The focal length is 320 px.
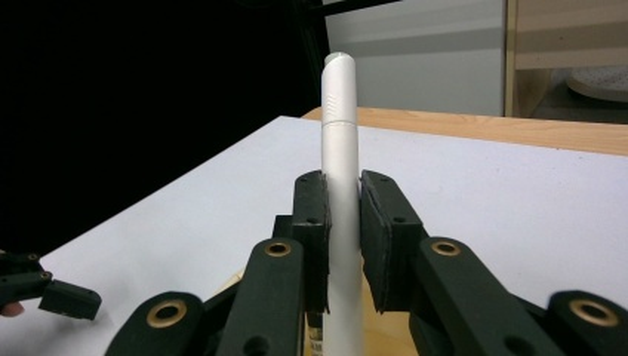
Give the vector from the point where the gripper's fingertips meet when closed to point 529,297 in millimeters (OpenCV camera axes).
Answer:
(117, 63, 73)

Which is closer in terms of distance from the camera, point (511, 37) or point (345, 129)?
point (345, 129)

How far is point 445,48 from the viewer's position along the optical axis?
4.338 feet

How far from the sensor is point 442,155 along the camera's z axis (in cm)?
33.4

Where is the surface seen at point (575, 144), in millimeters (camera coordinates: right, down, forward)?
(263, -33, 321)

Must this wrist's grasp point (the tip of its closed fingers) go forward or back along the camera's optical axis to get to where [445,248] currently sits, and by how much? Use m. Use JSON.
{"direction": "back", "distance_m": 0.043}

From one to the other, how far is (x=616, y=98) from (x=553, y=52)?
50.1cm

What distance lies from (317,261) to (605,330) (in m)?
0.05

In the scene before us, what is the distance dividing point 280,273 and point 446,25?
1470 millimetres

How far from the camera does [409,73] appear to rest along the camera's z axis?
4.814 ft

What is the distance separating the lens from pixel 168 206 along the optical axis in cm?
40.4

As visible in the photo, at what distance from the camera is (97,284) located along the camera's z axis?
12.14 inches

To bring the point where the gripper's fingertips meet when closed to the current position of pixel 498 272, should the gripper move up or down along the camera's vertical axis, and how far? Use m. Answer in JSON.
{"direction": "down", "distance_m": 0.054}

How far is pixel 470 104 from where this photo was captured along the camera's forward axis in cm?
138.3

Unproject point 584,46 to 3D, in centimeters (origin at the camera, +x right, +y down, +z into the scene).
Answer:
(91.2, -44.1, 107.7)

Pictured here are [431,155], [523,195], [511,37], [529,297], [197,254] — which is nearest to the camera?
[529,297]

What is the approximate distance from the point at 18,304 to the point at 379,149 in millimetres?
357

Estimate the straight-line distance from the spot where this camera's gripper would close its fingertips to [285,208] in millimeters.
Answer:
222

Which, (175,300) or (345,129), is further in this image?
(345,129)

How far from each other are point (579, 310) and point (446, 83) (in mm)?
1506

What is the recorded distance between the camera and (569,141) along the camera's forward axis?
32.8cm

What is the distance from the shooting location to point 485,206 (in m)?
0.26

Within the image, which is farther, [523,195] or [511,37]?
[511,37]

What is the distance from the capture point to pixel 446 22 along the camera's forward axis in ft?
4.17

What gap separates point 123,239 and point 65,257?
0.227 feet

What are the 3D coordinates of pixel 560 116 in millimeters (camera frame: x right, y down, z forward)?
(1117, -277, 1444)

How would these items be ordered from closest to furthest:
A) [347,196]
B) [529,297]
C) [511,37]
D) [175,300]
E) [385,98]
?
[175,300], [347,196], [529,297], [511,37], [385,98]
